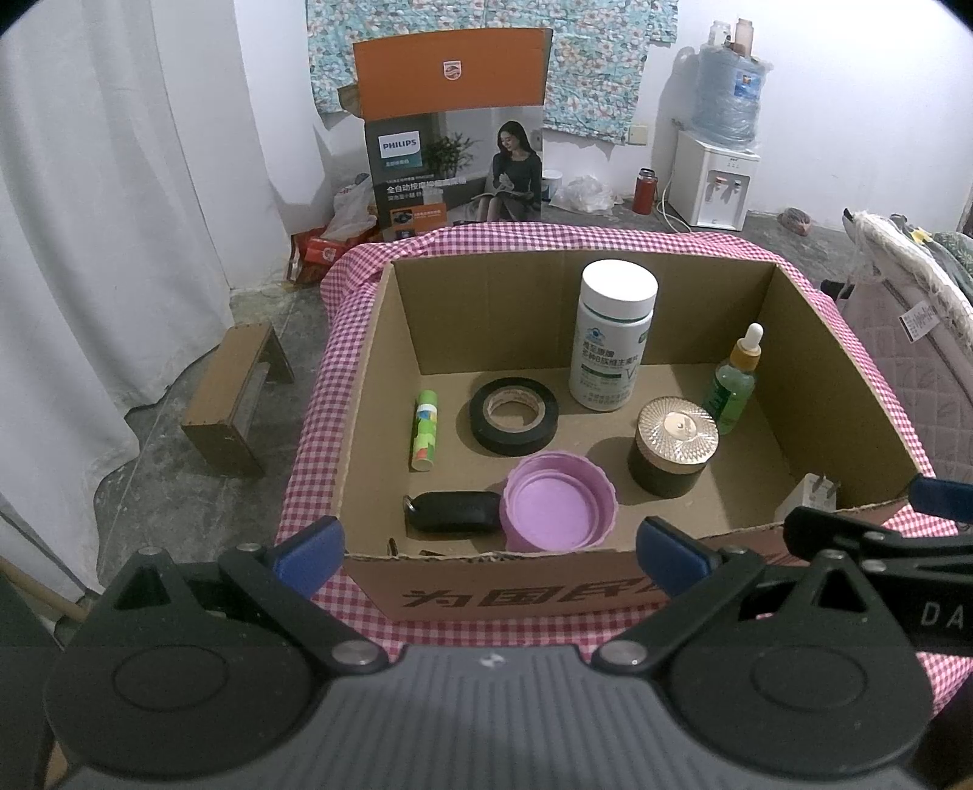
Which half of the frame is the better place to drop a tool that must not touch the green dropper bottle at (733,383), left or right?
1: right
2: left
2
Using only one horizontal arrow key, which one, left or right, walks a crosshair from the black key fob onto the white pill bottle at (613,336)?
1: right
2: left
1
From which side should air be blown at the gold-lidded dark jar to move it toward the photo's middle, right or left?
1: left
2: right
2
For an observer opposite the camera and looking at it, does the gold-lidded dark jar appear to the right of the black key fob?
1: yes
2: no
2
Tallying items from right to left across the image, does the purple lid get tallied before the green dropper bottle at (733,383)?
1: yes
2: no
2
